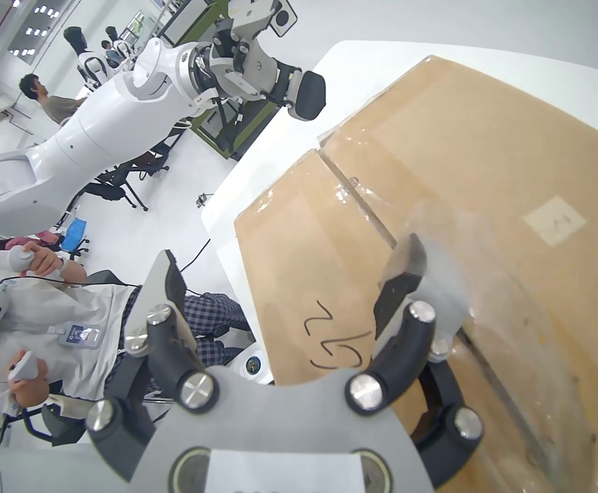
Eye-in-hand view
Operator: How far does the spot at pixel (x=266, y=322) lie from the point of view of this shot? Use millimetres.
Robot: roughly 186 mm
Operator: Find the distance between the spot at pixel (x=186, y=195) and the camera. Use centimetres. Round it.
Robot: roughly 205 cm
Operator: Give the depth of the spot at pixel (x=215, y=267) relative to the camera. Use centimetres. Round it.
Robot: roughly 144 cm
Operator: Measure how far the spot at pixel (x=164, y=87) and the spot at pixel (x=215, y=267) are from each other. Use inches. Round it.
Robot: roughly 49 in
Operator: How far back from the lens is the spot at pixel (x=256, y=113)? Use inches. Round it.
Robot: roughly 61 in
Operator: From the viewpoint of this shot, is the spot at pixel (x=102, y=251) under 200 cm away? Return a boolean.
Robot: false
